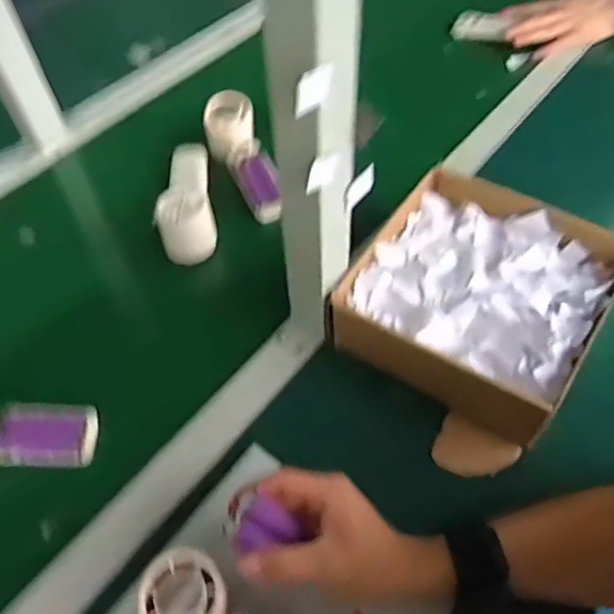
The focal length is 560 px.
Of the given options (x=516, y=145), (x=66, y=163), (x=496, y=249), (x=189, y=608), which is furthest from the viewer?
(x=516, y=145)

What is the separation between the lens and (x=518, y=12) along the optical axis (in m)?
0.844

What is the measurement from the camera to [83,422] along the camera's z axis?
0.491 meters

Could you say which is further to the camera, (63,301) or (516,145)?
(516,145)

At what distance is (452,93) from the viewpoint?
0.766 metres

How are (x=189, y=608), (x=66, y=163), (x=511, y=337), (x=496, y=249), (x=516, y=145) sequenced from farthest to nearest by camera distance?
(x=516, y=145) > (x=66, y=163) > (x=496, y=249) > (x=511, y=337) > (x=189, y=608)

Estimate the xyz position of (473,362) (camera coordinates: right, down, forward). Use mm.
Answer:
(137, 46, 462)

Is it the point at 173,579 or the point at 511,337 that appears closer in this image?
the point at 173,579

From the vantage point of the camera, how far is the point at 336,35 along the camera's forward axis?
0.311 meters

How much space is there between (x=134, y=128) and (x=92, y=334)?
1.055 ft

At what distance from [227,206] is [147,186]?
0.973 feet

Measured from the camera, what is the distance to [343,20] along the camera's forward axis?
30.8 centimetres

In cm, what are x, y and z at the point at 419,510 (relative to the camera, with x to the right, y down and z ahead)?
(10.2, 18.4, 50.8)

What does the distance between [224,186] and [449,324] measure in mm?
328

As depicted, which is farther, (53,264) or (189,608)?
(53,264)

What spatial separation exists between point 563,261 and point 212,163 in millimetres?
413

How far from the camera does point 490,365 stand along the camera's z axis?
1.512 ft

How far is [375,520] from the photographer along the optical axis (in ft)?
1.266

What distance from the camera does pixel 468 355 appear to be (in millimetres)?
468

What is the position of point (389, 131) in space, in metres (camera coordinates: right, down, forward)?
(0.122, -0.259, 0.825)

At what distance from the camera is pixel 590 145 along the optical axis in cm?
105.0

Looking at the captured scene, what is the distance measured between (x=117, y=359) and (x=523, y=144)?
890mm

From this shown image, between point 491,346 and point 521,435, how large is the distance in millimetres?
79
